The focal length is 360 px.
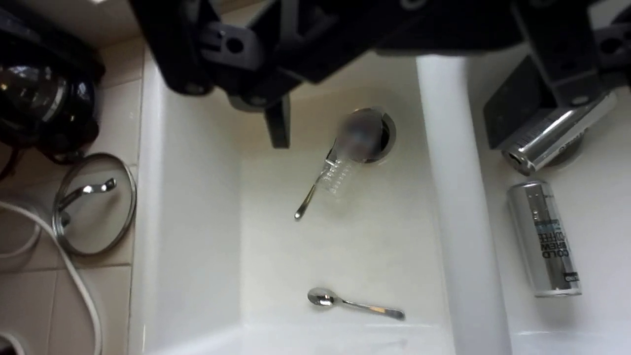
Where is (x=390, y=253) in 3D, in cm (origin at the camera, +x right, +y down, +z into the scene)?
(6.5, 6.6, 32.3)

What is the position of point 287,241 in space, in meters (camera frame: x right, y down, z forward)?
(-0.030, 0.062, 0.360)

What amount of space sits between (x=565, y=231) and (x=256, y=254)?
10.65 inches

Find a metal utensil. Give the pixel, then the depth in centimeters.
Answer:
[306,201], 35.7 centimeters

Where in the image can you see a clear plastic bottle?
(357, 142)

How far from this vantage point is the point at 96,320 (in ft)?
1.30

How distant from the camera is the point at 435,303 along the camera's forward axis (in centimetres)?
30.3

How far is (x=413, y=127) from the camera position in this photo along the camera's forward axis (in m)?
0.34

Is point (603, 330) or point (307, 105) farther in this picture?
point (307, 105)

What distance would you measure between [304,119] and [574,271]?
263mm

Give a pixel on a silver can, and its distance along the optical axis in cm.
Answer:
[557, 136], 26.3 cm

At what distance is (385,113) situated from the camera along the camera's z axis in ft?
1.14

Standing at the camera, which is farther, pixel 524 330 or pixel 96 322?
pixel 96 322

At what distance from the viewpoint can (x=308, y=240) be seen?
352 millimetres

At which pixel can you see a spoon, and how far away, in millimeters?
(356, 303), 324 millimeters

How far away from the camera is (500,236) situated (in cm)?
29.2

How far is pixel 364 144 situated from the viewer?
13.49 inches

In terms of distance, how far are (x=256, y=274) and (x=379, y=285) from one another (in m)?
0.12

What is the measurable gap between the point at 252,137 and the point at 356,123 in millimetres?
118

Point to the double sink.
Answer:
(461,212)

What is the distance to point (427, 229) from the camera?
0.32m
